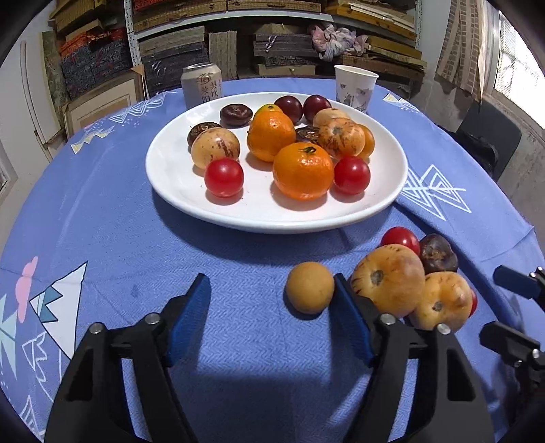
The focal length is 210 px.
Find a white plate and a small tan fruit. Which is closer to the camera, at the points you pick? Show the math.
White plate: at (170, 177), depth ≈ 16.0 cm
Small tan fruit: at (309, 291), depth ≈ 10.1 cm
Depths: 10.1 < 16.0
Closer: small tan fruit
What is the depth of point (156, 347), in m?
0.056
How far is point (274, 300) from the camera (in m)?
0.119
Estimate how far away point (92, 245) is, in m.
0.142
